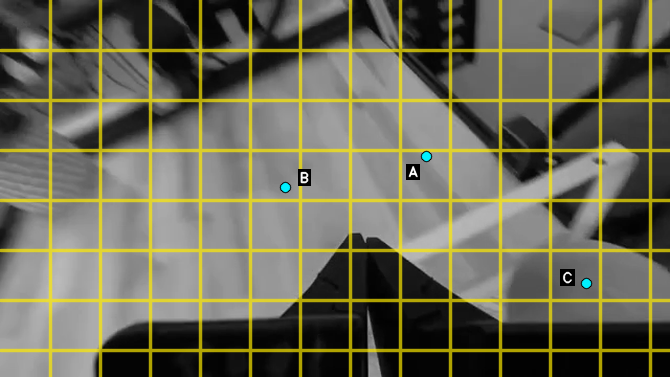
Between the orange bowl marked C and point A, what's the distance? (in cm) Approx. 21.0 cm.
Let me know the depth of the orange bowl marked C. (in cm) Approx. 25.2 cm.
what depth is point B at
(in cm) Approx. 44.3 cm.
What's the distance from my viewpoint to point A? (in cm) Approx. 41.2 cm.
